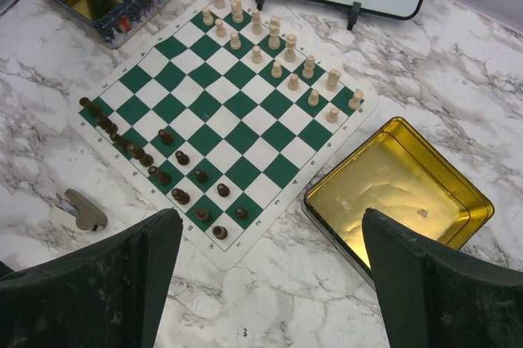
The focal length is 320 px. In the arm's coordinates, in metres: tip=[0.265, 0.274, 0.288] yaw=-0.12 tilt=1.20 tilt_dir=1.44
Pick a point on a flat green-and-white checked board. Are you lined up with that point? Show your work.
Flat green-and-white checked board: pixel (219, 116)
Where the gripper would land, going straight down: (272, 258)
Gap right in the picture ≈ -0.078 m
Gap up in the picture ≈ 0.199 m
Picture right, in the arm's axes = (cos(yaw), sin(yaw)) = (cos(-0.12), sin(-0.12)) = (0.993, -0.120)
Picture up, in the arm's axes = (-sin(yaw), cos(yaw)) = (0.120, 0.993)
Move = gap right * picture right + gap up * picture up = -0.078 * (0.993, -0.120) + 0.199 * (0.120, 0.993) = (-0.054, 0.207) m
New position = tip + move = (0.265, 0.274) + (-0.054, 0.207) = (0.211, 0.481) m
Length of the move = sqrt((-0.054)^2 + 0.207^2) = 0.214 m
Lined up (within 0.02 m)? 0.214 >= 0.02, so no
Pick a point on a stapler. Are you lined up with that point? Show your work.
Stapler: pixel (80, 210)
Where the gripper would land, going straight down: (272, 258)
Gap right in the picture ≈ -0.239 m
Gap up in the picture ≈ 0.056 m
Picture right, in the arm's axes = (cos(yaw), sin(yaw)) = (cos(-0.12), sin(-0.12)) = (0.993, -0.120)
Picture up, in the arm's axes = (-sin(yaw), cos(yaw)) = (0.120, 0.993)
Move = gap right * picture right + gap up * picture up = -0.239 * (0.993, -0.120) + 0.056 * (0.120, 0.993) = (-0.231, 0.084) m
New position = tip + move = (0.265, 0.274) + (-0.231, 0.084) = (0.034, 0.358) m
Length of the move = sqrt((-0.231)^2 + 0.084^2) = 0.246 m
Lined up (within 0.02 m)? 0.246 >= 0.02, so no
